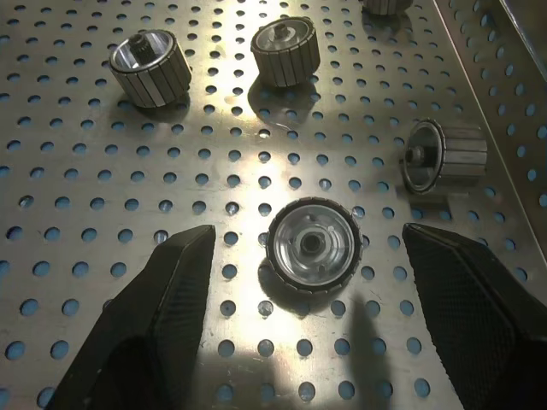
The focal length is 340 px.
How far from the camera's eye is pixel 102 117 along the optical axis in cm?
16.9

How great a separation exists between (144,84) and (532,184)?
0.194m

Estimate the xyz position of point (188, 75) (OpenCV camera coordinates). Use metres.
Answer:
(-0.044, -0.069, 0.173)

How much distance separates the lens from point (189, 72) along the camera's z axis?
0.572 ft

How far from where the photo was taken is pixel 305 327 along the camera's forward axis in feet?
0.420

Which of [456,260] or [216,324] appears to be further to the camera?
[216,324]

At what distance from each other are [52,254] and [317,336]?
109mm

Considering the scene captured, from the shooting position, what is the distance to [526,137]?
16.9 centimetres

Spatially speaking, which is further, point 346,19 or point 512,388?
point 346,19

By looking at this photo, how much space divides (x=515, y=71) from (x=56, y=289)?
24.6 centimetres

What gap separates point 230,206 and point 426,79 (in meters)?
0.148

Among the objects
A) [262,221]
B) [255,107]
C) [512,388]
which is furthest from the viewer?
[255,107]

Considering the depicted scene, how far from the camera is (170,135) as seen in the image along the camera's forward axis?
16.7 centimetres

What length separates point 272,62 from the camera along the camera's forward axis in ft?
0.575

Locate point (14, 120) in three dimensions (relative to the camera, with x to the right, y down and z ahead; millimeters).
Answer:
(-127, -43, 163)

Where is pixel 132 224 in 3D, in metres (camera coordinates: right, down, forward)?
(-0.060, 0.007, 0.143)

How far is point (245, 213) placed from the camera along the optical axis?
0.150 m

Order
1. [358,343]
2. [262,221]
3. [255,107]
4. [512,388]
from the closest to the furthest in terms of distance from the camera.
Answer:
[512,388], [358,343], [262,221], [255,107]

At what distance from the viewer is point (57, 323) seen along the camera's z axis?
0.122 metres

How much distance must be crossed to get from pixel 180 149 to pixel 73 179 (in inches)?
1.95

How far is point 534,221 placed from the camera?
15.8 cm

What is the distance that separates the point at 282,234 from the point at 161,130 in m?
0.087

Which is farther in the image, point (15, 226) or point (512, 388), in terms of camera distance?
point (15, 226)
